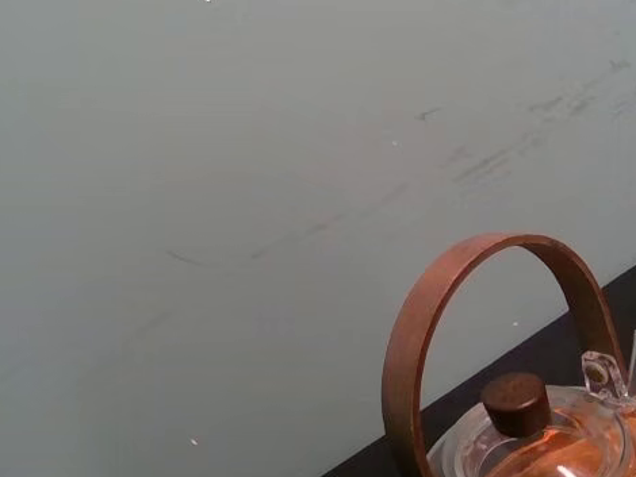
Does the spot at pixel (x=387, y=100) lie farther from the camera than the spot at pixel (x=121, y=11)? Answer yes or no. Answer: Yes.
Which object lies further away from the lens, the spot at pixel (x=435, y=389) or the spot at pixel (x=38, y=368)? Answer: The spot at pixel (x=435, y=389).
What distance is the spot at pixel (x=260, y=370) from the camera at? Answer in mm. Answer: Around 409 millimeters.
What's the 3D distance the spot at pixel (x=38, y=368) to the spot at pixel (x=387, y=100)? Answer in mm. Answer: Around 308 millimeters.
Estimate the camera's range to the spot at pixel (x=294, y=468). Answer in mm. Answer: Around 431 millimeters.
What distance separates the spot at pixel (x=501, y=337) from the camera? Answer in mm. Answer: Around 460 millimeters.
